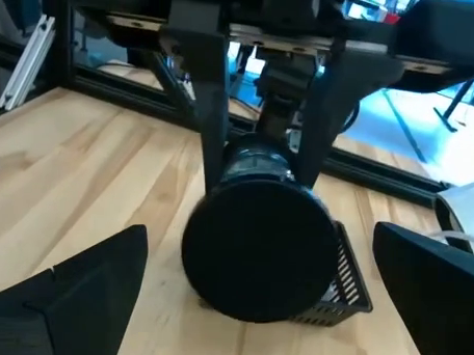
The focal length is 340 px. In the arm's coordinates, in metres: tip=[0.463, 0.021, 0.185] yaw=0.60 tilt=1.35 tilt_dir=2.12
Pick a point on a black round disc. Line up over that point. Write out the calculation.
Black round disc: pixel (260, 242)
Spot straight below the gripper: (268, 241)
Error right in the image ≈ -0.005 m
Error up in the image ≈ -0.010 m
Image right, in the arm's axes = (cos(yaw), sin(yaw)) = (cos(0.60), sin(0.60)) = (0.825, 0.565)
Image up, in the arm's axes = (-sin(yaw), cos(yaw)) = (-0.565, 0.825)
Move = error right × image right + error up × image up = -0.005 × (0.825, 0.565) + (-0.010) × (-0.565, 0.825) = (0.002, -0.011) m
Goal = tip + move = (0.463, 0.021) + (0.002, -0.011) = (0.465, 0.010) m
Length of the move = √(0.002² + (-0.011)²) = 0.011 m
Lined up already (within 0.02 m)? 0.011 < 0.02, so yes
